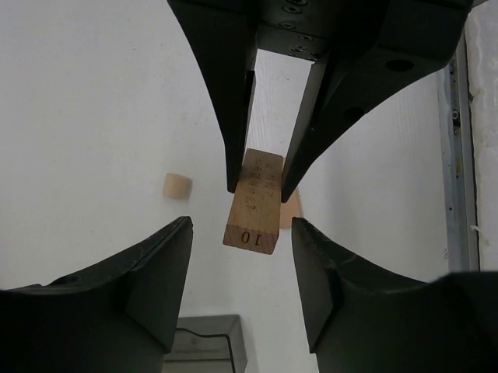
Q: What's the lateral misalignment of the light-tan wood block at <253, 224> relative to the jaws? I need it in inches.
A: The left/right displacement of the light-tan wood block at <253, 224> relative to the tool tip is 0.3 inches right.
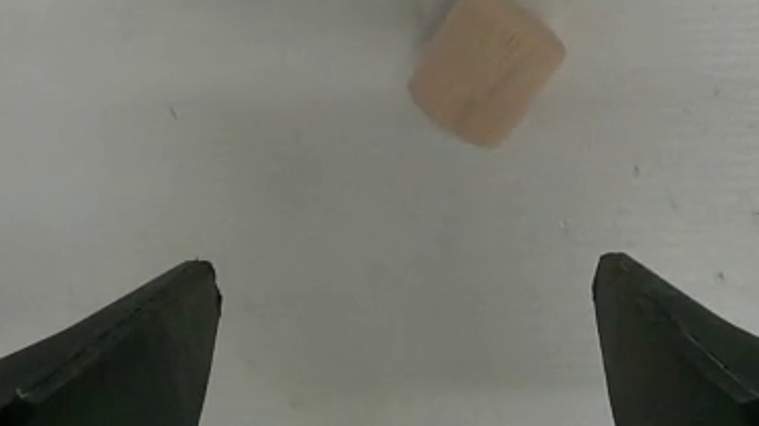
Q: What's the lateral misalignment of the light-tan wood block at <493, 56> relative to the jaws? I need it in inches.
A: The left/right displacement of the light-tan wood block at <493, 56> relative to the tool tip is 0.8 inches right.
